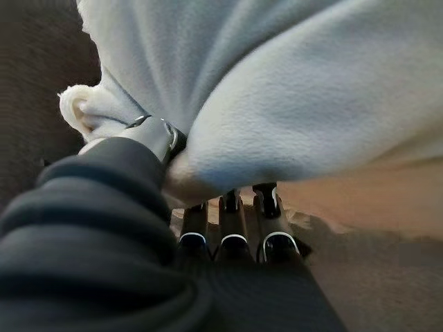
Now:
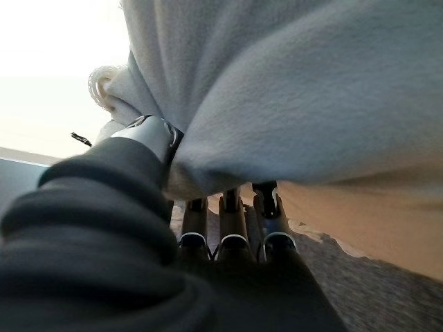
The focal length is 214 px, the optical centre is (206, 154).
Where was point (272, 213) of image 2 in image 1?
on the gripper
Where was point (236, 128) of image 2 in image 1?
moved
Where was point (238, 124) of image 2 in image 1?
moved
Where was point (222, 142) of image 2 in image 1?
moved
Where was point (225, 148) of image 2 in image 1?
moved
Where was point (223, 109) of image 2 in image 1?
moved
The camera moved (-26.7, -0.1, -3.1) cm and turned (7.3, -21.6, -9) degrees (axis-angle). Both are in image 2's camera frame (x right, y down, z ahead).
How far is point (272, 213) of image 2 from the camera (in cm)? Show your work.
Same point in image 1: it moves with the camera, so can't triangulate
Depth by eye ≈ 10.8 cm
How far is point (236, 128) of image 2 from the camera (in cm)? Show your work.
Same point in image 1: it moved, so can't triangulate
Depth by eye ≈ 7.8 cm
